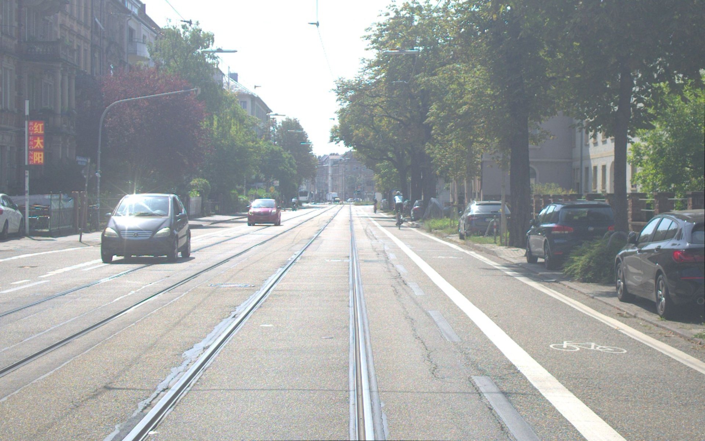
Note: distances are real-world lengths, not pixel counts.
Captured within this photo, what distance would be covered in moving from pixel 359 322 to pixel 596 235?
12.8 metres

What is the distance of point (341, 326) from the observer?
14.7m

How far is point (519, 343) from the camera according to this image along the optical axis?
44.6ft

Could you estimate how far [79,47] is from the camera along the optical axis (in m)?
66.5

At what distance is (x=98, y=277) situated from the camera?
22997mm

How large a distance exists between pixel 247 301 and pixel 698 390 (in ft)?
28.5

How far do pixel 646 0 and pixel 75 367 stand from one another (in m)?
14.0

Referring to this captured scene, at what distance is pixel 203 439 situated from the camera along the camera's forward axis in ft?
26.5

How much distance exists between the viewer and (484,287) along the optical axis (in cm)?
2177

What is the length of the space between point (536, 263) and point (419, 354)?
17196 millimetres

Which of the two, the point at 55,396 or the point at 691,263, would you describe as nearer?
the point at 55,396

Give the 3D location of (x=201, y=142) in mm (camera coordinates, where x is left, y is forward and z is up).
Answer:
(8291, 70000, 4079)

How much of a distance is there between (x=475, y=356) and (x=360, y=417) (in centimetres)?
364

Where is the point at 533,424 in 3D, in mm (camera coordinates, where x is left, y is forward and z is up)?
(-1274, 8758, -1438)

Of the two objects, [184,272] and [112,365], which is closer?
[112,365]

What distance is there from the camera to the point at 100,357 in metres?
11.8

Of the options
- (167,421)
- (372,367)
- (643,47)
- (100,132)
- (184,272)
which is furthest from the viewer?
(100,132)

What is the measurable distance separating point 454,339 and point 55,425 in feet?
20.3

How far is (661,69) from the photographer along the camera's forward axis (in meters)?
24.7

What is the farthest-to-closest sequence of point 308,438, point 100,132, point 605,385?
point 100,132, point 605,385, point 308,438

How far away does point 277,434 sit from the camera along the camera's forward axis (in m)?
8.20

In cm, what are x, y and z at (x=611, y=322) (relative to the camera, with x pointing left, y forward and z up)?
(-341, 1638, -138)

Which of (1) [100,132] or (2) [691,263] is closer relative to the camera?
(2) [691,263]
